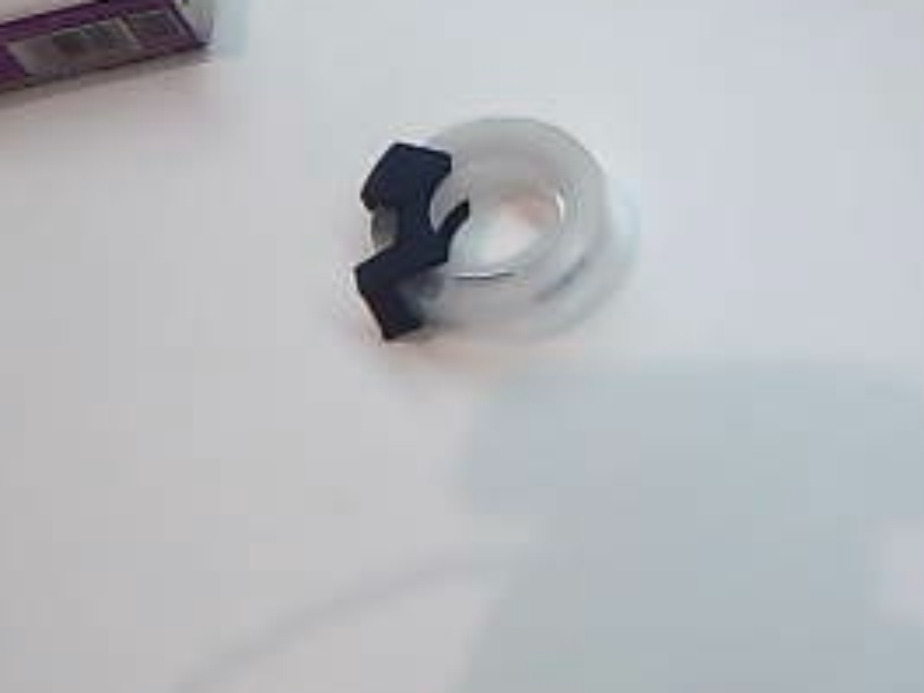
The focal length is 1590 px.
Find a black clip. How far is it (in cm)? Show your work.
Location: (404, 183)
Endpoints: (403, 335), (419, 147)
Size in pixels = √((419 - 403)² + (335 - 147)²) = 189 px
Physical size ≈ 4.0 cm
Distance from the camera = focal length · physical size / size in pixels = 1590 · 4.0 / 189 = 33.7 cm
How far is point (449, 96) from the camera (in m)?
0.36
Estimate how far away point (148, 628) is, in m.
0.31
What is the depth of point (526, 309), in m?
0.32
